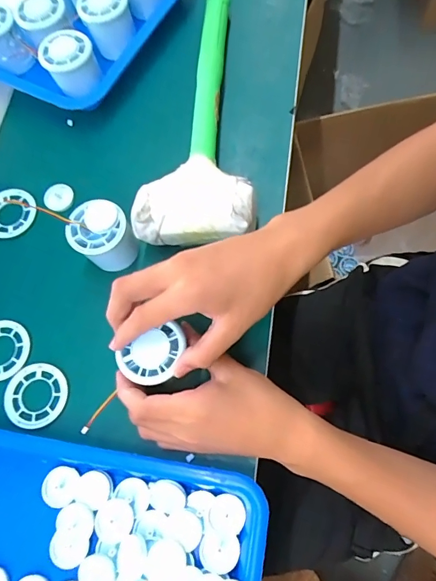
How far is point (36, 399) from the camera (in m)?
0.369
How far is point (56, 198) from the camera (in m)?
0.433
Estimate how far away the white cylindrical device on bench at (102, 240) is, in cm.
39.5
